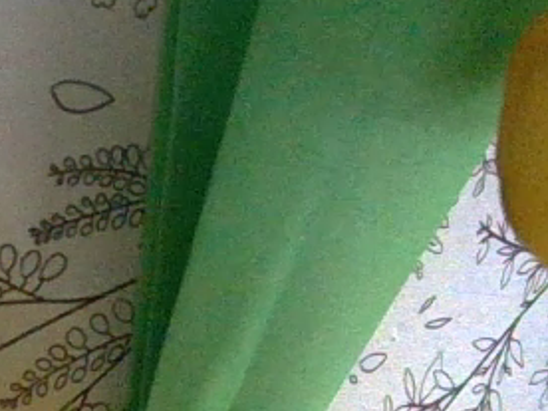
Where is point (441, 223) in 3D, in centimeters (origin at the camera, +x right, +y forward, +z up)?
(2.4, 12.0, -0.3)

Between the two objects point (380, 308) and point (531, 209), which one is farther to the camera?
point (380, 308)

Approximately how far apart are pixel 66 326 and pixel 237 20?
3.8 cm

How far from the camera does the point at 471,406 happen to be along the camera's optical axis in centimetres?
13.4

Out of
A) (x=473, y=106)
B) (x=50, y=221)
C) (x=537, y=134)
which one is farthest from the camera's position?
(x=473, y=106)

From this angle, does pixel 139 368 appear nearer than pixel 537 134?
No

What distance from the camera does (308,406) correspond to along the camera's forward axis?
4.19 inches

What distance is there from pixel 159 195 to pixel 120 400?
0.025m

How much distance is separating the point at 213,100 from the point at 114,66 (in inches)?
0.45

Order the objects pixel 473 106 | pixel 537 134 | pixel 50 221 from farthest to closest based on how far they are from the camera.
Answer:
pixel 473 106 → pixel 50 221 → pixel 537 134

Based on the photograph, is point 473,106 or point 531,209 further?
point 473,106

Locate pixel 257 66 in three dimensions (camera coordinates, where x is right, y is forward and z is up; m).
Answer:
(-0.002, 0.086, 0.015)

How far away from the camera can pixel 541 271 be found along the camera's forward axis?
0.457 feet

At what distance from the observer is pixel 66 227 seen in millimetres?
80

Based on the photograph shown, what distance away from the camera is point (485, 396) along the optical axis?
0.136m

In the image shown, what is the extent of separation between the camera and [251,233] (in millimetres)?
90

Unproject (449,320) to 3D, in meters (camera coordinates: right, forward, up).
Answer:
(0.027, 0.126, -0.018)

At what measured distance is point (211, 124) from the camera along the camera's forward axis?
8.5 centimetres

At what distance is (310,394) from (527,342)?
52 mm

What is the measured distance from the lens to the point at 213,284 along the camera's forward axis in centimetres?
8.9

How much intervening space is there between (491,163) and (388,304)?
0.030 meters

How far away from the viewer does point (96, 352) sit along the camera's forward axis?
8.5cm
